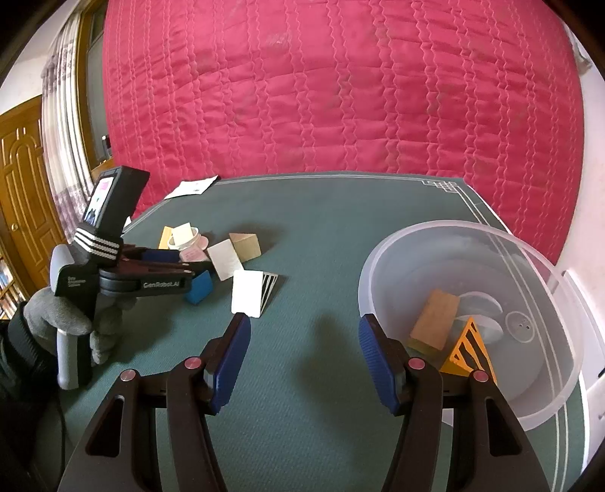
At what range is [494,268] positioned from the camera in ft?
0.651

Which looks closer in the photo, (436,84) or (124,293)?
(124,293)

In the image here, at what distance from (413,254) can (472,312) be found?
0.085 metres

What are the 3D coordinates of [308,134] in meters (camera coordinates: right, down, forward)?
(0.011, -0.288, 0.501)

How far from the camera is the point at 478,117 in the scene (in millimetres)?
351

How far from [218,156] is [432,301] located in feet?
2.039

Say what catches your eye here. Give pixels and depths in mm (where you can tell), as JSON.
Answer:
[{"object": "tan block", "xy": [435, 320], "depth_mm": 152}, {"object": "orange striped triangle", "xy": [467, 348], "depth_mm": 112}, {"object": "wooden door", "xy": [19, 197]}, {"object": "clear plastic bowl", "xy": [537, 288]}]

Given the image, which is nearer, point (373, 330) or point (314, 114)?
point (373, 330)

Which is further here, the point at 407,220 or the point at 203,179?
the point at 203,179

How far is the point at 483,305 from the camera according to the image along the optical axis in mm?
165

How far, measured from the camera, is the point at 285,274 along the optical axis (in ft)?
0.805

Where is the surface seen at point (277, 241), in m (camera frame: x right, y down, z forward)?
(-0.034, -0.019, 0.301)

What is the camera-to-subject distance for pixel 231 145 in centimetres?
55.5

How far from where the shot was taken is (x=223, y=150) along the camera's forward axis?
1.857ft

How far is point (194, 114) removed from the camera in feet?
1.719

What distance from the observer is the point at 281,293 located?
0.222 meters

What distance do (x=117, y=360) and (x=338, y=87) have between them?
60.7 centimetres

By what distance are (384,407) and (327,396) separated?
40mm
